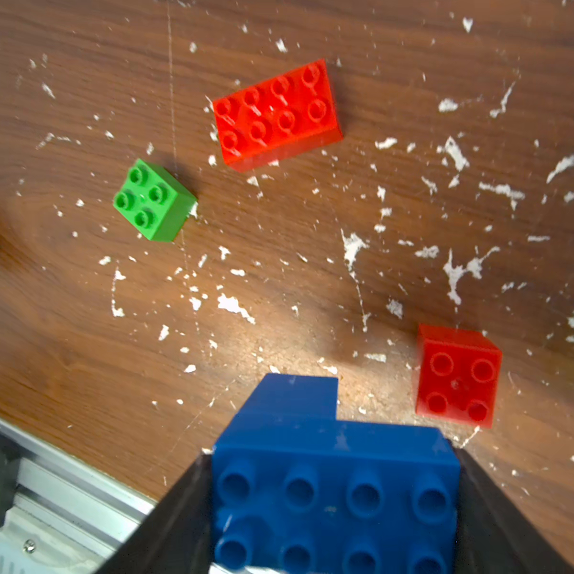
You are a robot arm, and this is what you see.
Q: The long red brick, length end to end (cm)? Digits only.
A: 6
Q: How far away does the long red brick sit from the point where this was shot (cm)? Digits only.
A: 17
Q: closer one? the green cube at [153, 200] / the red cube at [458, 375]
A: red cube
